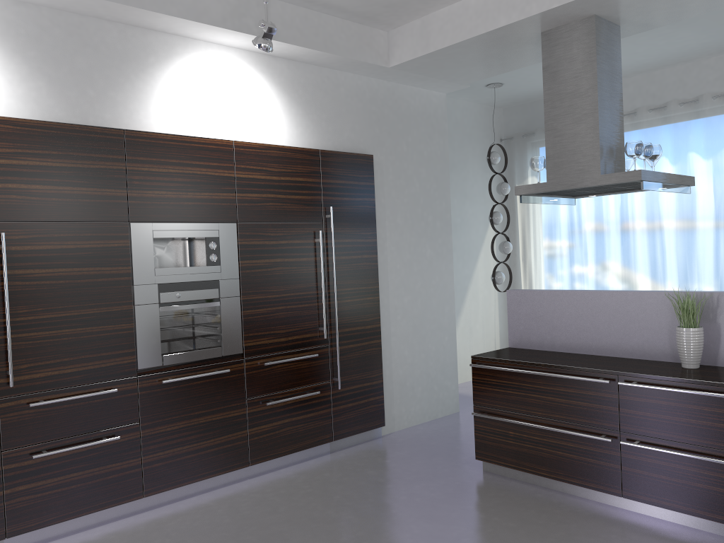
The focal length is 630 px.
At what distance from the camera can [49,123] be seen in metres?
3.74

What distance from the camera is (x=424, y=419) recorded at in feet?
19.7

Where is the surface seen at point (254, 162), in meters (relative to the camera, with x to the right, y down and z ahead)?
(-0.81, -0.82, 4.69)

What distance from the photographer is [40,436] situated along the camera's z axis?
3679 millimetres

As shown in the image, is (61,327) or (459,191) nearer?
(61,327)

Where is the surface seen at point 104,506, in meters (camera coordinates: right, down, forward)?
(-1.61, 1.47, 3.92)

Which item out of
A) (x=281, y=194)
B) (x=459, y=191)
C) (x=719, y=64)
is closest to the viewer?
(x=281, y=194)

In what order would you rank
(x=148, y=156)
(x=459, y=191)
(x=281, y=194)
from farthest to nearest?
(x=459, y=191), (x=281, y=194), (x=148, y=156)

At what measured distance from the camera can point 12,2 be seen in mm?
3664

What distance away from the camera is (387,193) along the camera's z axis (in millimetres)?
5697

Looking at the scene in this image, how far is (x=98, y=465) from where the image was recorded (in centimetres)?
390

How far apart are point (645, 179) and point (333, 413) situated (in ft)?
9.65

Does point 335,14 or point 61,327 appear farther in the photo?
point 335,14

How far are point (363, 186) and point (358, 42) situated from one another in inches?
46.0

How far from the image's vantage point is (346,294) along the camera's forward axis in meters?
5.27

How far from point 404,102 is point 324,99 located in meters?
0.97

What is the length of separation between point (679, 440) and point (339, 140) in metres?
3.38

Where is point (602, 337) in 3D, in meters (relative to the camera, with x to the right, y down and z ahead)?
(1.65, 0.45, 4.31)

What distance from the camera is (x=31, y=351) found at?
365 cm

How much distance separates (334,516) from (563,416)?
159cm

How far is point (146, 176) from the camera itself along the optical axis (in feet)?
13.5

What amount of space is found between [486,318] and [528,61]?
365cm

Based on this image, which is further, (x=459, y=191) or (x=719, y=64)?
(x=459, y=191)
